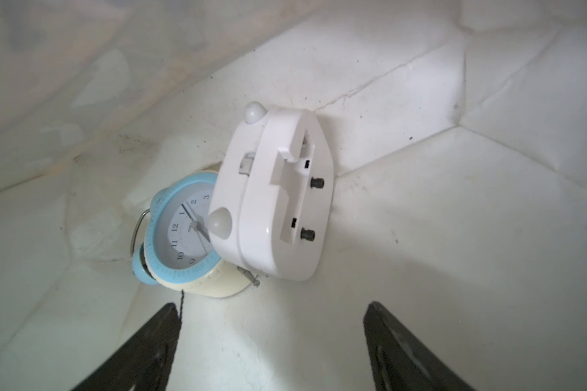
Query: If the end effector travels 0.14m straight along where it's pointed, does it stop short of the blue-rimmed clock at <179, 242>? Return a boolean.
Result: False
Query: If the end effector travels 0.085m straight along where it's pointed, does it stop short of the white alarm clock at <277, 201>? Return a boolean.
Result: False
Query: Left or right of the gripper: the blue-rimmed clock at <179, 242>?
Result: Left.
Query: Could you tell me the side and height adjustment to line the gripper up with the white alarm clock at <277, 201> (m)?
Result: Right by 0.002m, up by 0.035m.
